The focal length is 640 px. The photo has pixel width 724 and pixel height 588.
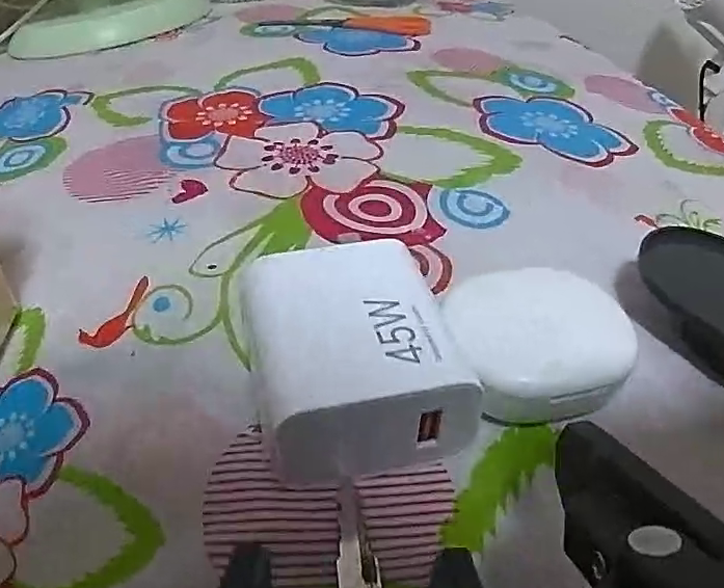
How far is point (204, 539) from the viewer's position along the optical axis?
130 mm

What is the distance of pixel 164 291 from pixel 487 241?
0.111m

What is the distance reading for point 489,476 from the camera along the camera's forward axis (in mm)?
146

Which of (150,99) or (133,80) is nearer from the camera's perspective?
(150,99)

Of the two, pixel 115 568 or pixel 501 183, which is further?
pixel 501 183

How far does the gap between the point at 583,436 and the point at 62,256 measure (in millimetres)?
186

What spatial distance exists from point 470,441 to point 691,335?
0.271ft

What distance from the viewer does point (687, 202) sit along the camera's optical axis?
0.853ft

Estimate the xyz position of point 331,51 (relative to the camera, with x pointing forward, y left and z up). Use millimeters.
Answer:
(396, 18, 159)

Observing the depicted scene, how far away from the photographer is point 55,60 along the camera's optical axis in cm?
41.7

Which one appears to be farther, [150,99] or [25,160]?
[150,99]

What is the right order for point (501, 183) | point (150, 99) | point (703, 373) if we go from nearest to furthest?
point (703, 373) → point (501, 183) → point (150, 99)

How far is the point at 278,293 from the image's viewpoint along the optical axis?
156 millimetres

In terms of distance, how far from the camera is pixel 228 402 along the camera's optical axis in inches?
6.36

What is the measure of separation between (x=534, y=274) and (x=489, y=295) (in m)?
0.018

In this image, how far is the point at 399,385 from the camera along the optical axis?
13.2 cm

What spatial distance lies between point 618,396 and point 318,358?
3.42 inches

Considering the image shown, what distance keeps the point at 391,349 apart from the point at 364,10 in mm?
433

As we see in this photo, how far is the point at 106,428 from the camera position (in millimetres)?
153

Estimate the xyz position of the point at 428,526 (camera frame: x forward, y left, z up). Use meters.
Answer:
(0.135, -0.015, -0.051)

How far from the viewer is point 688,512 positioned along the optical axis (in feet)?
0.249

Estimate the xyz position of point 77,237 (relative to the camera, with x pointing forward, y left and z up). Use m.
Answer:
(0.223, 0.106, 0.024)

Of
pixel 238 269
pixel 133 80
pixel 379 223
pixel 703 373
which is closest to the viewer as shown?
pixel 703 373
